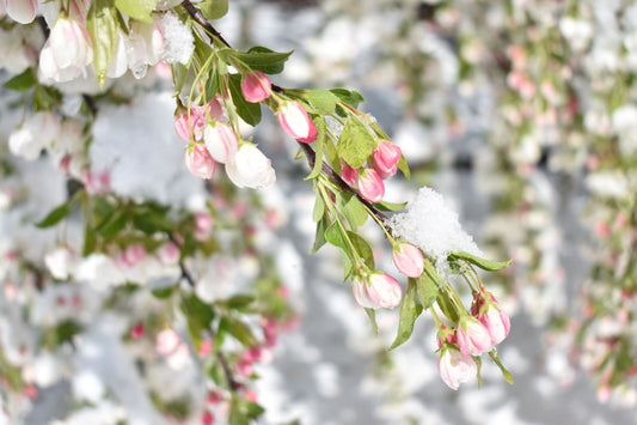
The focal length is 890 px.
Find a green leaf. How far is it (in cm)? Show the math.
Pixel: (408, 314)
Edges: (397, 346), (415, 279)
Apparent size = √((415 - 397)² + (346 - 279)²) = 69 px
True size ≈ 2.8 cm
Distance from the camera = focal length · true size / apparent size = 890 · 2.8 / 69 = 36.1 cm
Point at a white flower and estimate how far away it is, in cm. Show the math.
Pixel: (251, 169)
Edges: (231, 159), (275, 181)
Apparent size = √((275 - 231)² + (181 - 159)²) = 49 px
True size ≈ 1.9 cm
Distance from the camera = focal length · true size / apparent size = 890 · 1.9 / 49 = 34.5 cm
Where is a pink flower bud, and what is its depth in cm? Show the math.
Pixel: (66, 52)
Edges: (54, 80), (78, 20)
Apparent size = √((78 - 54)² + (80 - 20)²) = 65 px
True size ≈ 2.4 cm
Distance from the camera = focal length · true size / apparent size = 890 · 2.4 / 65 = 32.9 cm
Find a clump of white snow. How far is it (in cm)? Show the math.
Pixel: (433, 228)
Edges: (406, 207), (482, 255)
Apparent size = √((482 - 406)² + (255 - 207)²) = 90 px
True size ≈ 3.7 cm
Distance from the camera = focal length · true size / apparent size = 890 · 3.7 / 90 = 36.6 cm
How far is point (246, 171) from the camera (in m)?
0.35
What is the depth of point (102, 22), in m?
0.34
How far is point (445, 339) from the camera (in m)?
0.37
